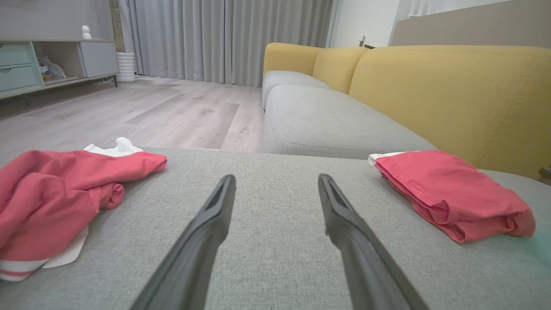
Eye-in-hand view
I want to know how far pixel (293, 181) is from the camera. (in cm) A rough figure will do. The camera is 31 cm from pixel (293, 181).
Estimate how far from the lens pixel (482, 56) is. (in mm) Roughly 635 mm.
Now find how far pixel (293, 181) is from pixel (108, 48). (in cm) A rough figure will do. About 283 cm, straight-line.
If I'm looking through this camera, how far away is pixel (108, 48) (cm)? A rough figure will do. Maybe 212 cm.
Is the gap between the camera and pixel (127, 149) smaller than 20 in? Yes.
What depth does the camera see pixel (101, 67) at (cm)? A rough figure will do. Roughly 206 cm from the viewpoint.
